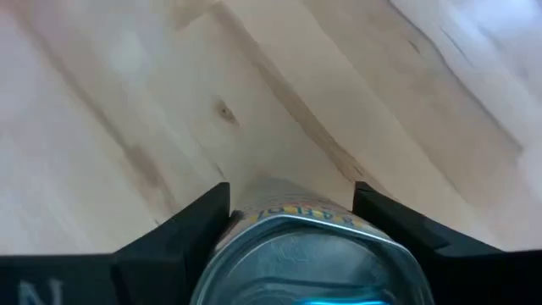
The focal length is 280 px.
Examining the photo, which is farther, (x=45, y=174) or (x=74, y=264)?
(x=45, y=174)

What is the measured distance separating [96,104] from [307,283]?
19.4 cm

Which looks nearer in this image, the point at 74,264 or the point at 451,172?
the point at 74,264

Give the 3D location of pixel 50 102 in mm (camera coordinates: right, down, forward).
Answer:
(-156, -35, 193)

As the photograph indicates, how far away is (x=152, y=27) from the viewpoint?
0.647 feet

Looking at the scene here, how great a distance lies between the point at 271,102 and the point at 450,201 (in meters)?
0.143

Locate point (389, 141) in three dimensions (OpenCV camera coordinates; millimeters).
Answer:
(85, -7, 192)

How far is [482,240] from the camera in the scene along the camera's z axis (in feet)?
0.616

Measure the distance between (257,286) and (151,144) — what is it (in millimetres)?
153

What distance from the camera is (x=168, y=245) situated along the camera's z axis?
6.0 cm

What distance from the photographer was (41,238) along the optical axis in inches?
7.34

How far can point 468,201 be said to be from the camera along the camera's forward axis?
0.621 ft

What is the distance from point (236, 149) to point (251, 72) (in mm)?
56

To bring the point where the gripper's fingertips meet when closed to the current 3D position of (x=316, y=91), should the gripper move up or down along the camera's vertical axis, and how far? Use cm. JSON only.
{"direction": "up", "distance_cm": 6.1}

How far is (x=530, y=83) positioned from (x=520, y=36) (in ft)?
0.116

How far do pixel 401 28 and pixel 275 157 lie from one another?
0.132 meters

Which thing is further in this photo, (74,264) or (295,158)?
(295,158)

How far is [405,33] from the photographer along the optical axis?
0.197 meters

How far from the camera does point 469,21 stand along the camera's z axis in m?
0.198

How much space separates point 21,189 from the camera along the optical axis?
0.619 ft

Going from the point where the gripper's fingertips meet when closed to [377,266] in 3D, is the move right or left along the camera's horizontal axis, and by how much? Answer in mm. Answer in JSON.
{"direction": "right", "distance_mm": 18}

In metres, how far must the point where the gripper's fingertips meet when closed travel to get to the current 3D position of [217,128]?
0.101

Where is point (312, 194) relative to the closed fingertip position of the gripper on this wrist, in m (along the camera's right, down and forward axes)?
(0.019, 0.011, 0.080)

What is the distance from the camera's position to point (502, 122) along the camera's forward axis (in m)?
0.193

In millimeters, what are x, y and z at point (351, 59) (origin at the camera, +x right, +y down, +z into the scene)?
(59, -66, 196)
